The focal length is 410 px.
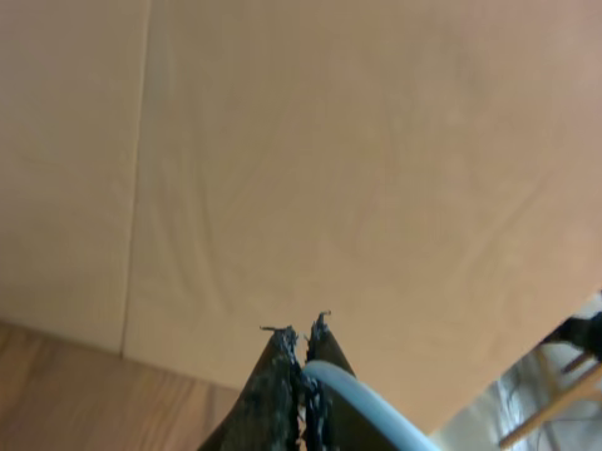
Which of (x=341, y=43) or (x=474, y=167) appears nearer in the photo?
(x=341, y=43)

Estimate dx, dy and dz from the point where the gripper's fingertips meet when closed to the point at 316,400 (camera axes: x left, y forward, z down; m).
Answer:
(-0.004, -0.026, -0.005)

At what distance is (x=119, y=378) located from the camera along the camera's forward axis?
0.48 metres

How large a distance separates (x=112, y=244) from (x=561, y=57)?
0.37 meters

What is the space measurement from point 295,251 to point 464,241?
0.465ft

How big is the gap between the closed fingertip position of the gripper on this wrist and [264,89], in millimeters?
215

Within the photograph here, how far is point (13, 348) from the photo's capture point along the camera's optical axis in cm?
46.8

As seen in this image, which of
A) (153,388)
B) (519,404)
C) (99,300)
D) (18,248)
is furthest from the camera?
(519,404)

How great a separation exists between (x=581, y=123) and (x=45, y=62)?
0.35 meters

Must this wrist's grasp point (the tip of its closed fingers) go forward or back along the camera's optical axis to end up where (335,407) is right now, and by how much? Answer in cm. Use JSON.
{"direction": "back", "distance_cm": 2.9}

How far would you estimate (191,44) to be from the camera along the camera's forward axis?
0.830ft

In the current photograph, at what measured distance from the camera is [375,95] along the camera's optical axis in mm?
267

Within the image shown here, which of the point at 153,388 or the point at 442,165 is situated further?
the point at 153,388

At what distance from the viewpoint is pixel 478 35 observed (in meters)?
0.24

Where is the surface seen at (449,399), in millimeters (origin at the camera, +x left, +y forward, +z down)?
(-178, 488, 208)

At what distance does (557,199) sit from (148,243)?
0.34 metres

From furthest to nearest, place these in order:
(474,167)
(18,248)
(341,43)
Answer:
(18,248) > (474,167) > (341,43)

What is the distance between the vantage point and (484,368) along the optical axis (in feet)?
1.46

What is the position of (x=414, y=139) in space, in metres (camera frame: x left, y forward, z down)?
(-0.079, 0.285, -0.060)

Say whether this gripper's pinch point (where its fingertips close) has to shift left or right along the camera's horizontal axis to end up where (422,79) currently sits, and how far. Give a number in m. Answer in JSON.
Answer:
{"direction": "right", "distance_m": 0.079}

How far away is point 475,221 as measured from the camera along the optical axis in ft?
1.06

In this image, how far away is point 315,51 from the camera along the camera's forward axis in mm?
253

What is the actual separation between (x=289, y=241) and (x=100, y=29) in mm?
203

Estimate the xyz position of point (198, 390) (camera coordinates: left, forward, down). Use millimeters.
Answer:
(126, 499, 203)

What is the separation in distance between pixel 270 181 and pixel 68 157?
0.16 m

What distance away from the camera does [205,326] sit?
0.43 meters

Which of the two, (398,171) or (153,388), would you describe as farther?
(153,388)
